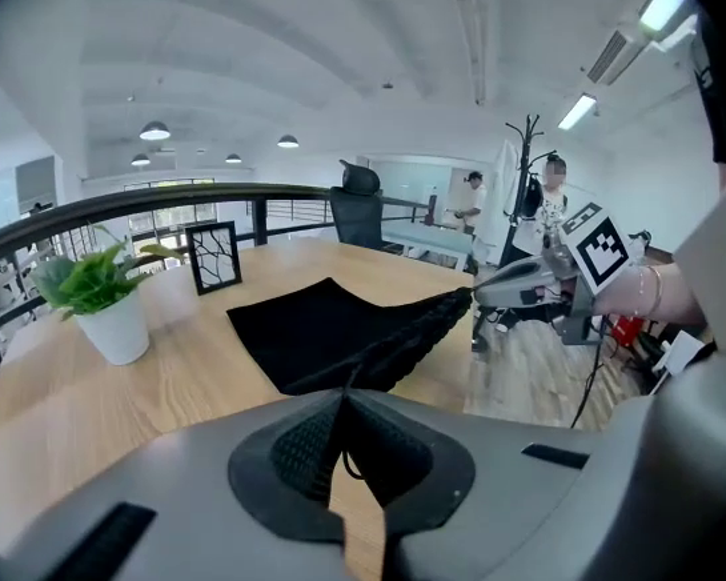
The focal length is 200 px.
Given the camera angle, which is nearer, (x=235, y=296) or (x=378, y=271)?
(x=235, y=296)

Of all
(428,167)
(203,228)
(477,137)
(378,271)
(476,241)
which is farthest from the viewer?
(428,167)

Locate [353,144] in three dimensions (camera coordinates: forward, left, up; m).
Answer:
(4.353, 0.157, 3.621)

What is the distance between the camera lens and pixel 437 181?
14.417 feet

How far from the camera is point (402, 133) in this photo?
3.89 meters

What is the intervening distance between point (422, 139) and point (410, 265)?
464.8 centimetres

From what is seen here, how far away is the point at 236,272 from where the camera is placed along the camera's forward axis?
42.1 cm

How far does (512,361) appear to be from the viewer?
56.93 inches

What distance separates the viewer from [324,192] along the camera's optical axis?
110.5 cm

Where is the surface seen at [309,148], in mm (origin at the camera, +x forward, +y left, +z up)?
(4702, 1372, 3904)

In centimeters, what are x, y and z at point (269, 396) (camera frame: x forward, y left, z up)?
(19.5, 10.3, -12.0)

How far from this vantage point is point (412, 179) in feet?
15.08

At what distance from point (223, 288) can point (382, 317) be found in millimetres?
365

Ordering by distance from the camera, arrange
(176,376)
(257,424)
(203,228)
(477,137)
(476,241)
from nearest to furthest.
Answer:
(257,424) → (176,376) → (203,228) → (476,241) → (477,137)

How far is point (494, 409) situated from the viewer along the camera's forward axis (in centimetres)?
102.9

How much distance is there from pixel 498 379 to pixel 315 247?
1519 mm

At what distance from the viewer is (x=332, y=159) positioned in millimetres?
4681

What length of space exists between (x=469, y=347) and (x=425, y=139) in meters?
5.03

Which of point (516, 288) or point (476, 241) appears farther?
point (476, 241)

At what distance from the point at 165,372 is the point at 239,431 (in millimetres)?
247

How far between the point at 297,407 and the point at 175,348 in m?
0.28

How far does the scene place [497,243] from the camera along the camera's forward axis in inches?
45.44

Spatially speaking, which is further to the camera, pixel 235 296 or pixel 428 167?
pixel 428 167
